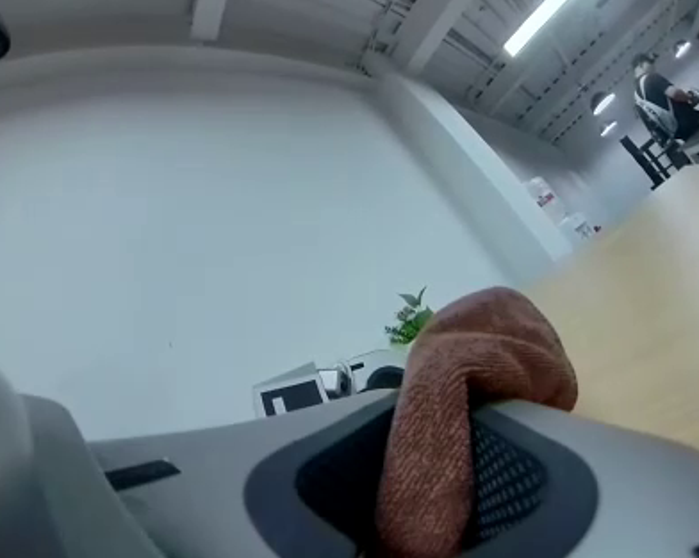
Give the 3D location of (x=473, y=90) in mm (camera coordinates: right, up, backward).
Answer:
(1520, 2551, -2799)

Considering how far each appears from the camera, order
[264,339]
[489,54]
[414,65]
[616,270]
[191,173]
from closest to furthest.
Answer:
1. [616,270]
2. [264,339]
3. [191,173]
4. [414,65]
5. [489,54]

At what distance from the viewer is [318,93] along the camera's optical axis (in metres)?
1.59

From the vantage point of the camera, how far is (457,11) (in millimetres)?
1389

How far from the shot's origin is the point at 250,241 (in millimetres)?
945

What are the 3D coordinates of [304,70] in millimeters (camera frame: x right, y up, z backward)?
(-381, 1351, -1532)

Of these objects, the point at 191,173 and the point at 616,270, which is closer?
the point at 616,270

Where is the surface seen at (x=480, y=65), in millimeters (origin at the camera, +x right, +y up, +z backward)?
(1446, 2646, -2409)

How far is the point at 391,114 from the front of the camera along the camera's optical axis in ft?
6.03

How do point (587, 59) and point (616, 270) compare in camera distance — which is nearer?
point (616, 270)

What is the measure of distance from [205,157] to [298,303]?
0.71 metres

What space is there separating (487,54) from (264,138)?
9.827ft

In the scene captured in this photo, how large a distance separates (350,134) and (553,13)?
2.22 metres

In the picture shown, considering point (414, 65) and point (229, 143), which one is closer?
point (229, 143)

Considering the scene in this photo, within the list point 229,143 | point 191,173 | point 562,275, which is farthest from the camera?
point 229,143

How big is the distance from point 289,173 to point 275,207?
21.7 centimetres

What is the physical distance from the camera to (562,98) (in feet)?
10.10

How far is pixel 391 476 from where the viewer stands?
7.5 cm

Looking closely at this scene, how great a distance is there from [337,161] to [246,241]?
2.207ft

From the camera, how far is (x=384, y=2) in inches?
58.91

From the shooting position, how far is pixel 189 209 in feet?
2.98

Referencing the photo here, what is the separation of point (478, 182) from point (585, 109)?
4906 mm

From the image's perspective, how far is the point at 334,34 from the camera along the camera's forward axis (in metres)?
1.68
